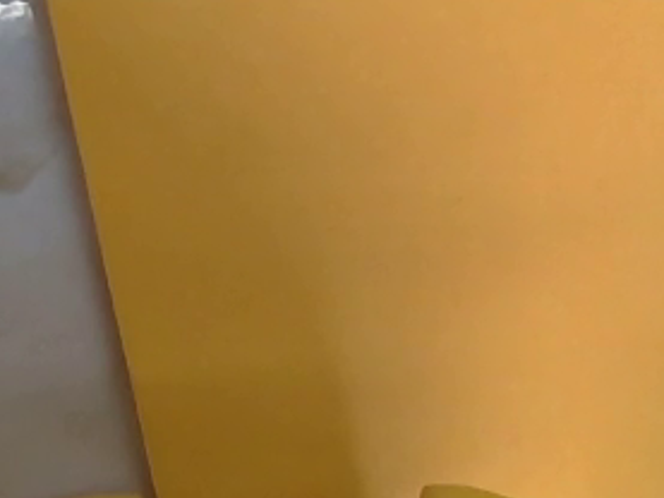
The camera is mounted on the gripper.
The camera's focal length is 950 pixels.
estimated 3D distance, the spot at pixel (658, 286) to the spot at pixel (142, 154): 7.5 cm
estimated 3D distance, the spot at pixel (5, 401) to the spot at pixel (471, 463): 5.9 cm
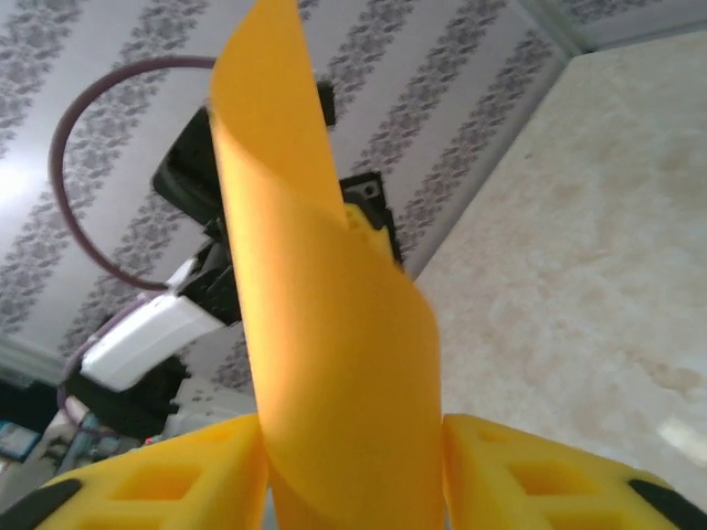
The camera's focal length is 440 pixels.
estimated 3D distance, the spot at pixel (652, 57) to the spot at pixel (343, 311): 79.7 cm
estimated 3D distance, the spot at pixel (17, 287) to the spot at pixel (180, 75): 44.8 cm
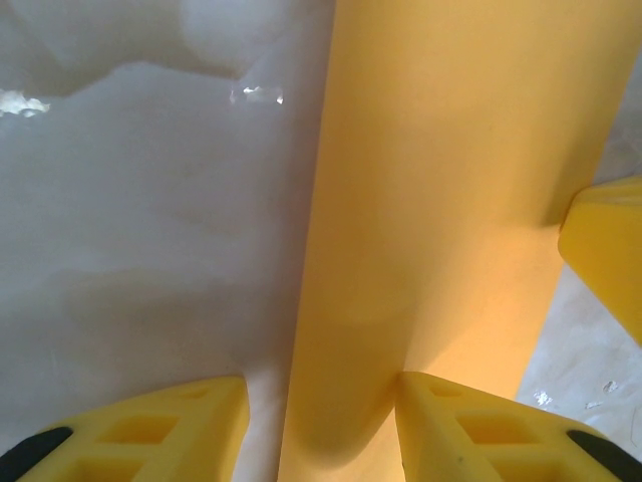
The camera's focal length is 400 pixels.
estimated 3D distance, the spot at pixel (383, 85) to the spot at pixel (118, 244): 5.6 cm
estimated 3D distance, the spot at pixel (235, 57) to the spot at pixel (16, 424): 8.0 cm
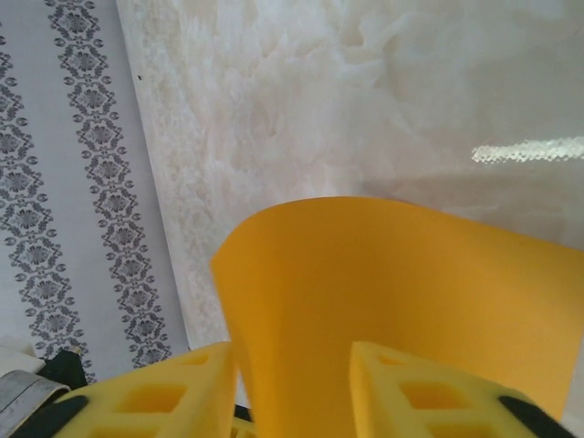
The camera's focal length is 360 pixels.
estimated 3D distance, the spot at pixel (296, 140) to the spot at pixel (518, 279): 13.1 cm
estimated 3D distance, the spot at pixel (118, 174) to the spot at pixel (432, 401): 64.1 cm
